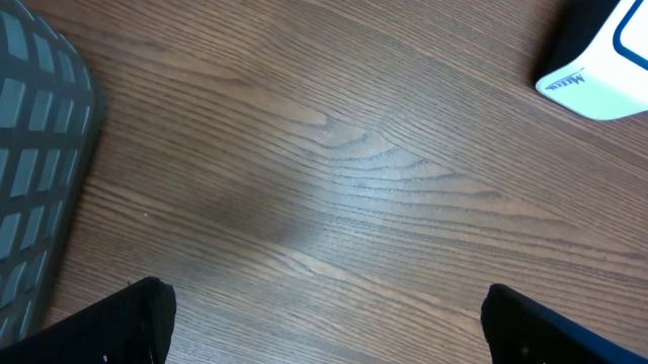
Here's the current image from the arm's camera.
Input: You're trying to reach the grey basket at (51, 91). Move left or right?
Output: left
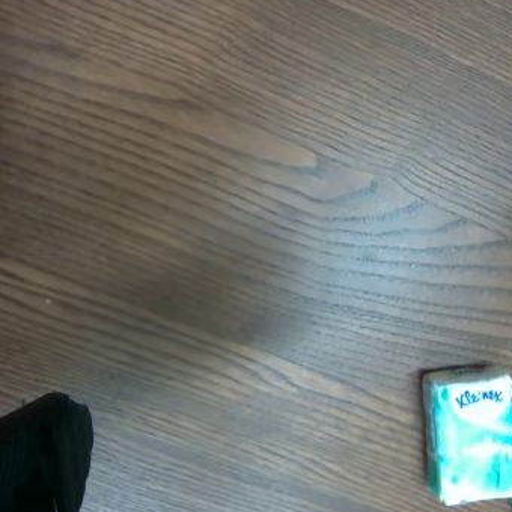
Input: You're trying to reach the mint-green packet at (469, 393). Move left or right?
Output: right
